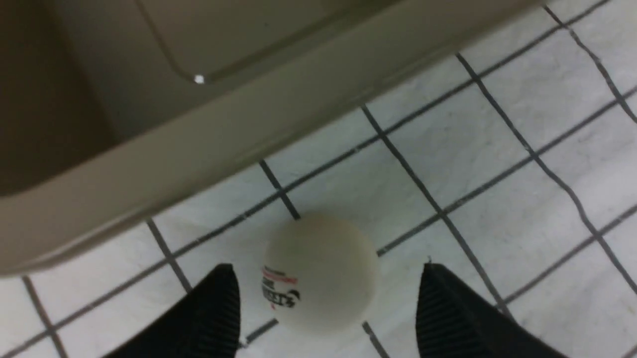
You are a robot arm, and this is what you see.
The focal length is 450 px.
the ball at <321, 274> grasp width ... 4 cm.
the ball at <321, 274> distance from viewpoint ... 14 cm.
